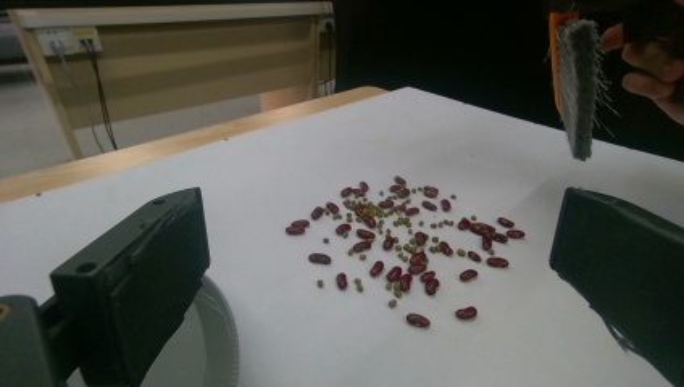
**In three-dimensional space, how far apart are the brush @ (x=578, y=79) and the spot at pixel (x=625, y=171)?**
That's roughly 8.0in.

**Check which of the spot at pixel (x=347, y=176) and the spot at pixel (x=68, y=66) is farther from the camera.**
I'd go with the spot at pixel (x=68, y=66).

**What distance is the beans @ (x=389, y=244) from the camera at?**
It's roughly 11.1in from the lens.

